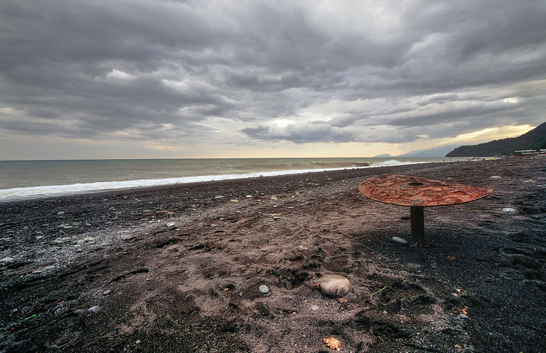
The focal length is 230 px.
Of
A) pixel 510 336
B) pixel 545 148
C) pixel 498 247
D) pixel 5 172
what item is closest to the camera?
pixel 510 336

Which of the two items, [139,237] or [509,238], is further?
[139,237]

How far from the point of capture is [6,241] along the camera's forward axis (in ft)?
14.2

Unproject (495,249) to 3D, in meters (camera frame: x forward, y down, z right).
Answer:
(2.99, 0.98, 2.96)

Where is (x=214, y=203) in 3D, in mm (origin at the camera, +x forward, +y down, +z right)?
(7511, 918, -1925)

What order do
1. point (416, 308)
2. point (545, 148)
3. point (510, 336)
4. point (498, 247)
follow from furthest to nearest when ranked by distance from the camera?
1. point (545, 148)
2. point (498, 247)
3. point (416, 308)
4. point (510, 336)

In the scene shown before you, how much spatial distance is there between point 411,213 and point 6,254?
6.34 meters

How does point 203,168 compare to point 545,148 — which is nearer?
point 203,168

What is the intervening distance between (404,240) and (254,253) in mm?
2309

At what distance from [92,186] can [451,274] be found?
15.5m

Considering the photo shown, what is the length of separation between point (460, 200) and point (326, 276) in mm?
1883

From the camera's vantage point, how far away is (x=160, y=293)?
2416 mm

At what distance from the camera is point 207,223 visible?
5.15 m

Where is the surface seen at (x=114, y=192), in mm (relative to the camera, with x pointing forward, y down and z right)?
(10842, 776, -7477)

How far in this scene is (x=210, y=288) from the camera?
2.46 meters

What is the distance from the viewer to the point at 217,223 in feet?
16.8

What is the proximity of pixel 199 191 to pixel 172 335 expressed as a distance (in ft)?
29.8

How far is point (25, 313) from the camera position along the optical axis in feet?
7.15

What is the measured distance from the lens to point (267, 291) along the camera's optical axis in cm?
238

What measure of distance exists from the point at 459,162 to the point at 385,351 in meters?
37.0

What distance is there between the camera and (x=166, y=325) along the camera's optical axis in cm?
191

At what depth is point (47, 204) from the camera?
8009 mm

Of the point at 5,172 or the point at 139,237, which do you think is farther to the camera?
the point at 5,172
